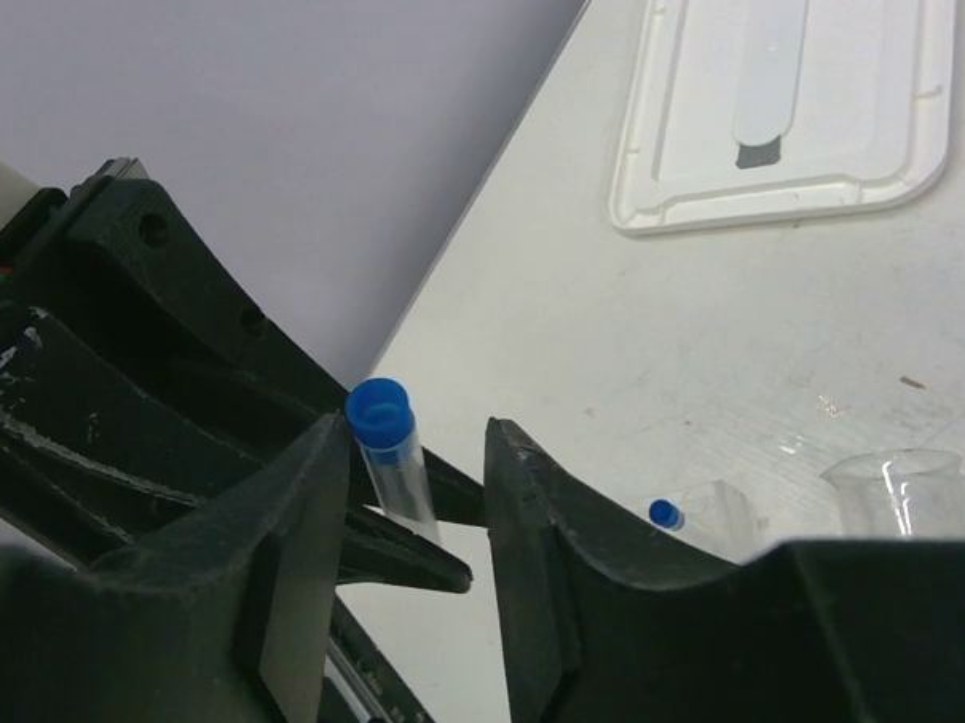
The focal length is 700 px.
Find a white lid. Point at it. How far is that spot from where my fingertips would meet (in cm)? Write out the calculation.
Where the fingertips would meet: at (414, 428), depth: about 14.9 cm
White lid: at (788, 112), depth: about 47.3 cm
Forward = object depth - fingertip depth = 47.3 - 14.9 = 32.4 cm
Right of the fingertips: about 25.1 cm
Down from the fingertips: about -17.7 cm
Total distance = sqrt(forward^2 + right^2 + down^2) = sqrt(32.4^2 + 25.1^2 + (-17.7)^2) = 44.6 cm
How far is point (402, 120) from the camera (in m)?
0.651
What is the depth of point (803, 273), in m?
0.432
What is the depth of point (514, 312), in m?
0.577
